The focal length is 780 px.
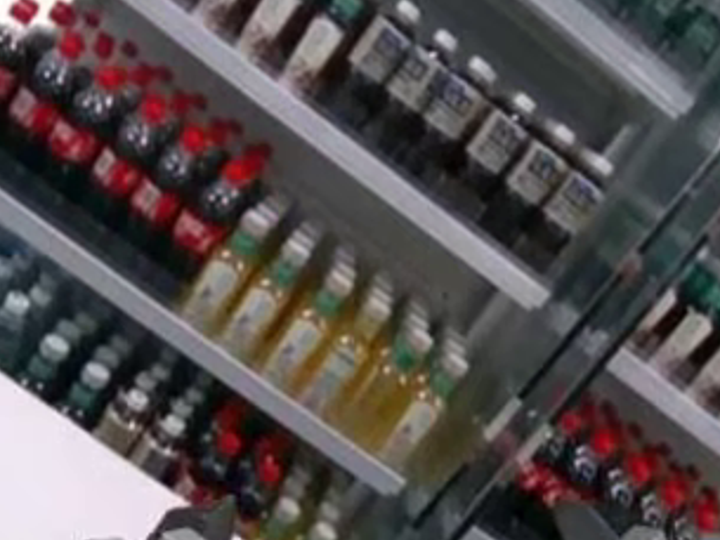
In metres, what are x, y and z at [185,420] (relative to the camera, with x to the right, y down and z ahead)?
(-0.279, 0.242, 1.228)

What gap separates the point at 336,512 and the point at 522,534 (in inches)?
11.98

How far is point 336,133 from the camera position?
109.3 cm

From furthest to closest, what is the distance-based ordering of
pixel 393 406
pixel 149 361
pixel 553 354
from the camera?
pixel 149 361
pixel 393 406
pixel 553 354

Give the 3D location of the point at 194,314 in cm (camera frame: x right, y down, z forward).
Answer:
(-24.4, 6.7, 114.8)

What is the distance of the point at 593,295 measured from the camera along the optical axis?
1034 millimetres

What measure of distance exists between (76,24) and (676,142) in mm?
914

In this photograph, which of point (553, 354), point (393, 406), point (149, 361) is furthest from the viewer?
point (149, 361)

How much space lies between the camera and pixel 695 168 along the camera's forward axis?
40.27 inches

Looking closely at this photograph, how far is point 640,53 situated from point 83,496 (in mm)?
956

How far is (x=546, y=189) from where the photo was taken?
45.91 inches

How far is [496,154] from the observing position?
1.155m

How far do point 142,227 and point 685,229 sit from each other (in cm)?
74.6

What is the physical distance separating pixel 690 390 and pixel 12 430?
100.4 cm

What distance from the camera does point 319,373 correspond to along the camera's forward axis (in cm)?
116.0

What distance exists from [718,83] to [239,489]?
3.014ft

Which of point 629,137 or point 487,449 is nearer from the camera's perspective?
point 487,449

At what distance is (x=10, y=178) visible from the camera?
112.9 centimetres

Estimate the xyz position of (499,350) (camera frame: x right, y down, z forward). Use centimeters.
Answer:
(20.9, 12.2, 116.7)

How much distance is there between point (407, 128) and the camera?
1160 mm

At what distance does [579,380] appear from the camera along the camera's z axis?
1.020m

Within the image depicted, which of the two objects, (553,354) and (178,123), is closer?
(553,354)

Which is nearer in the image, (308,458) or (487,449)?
(487,449)
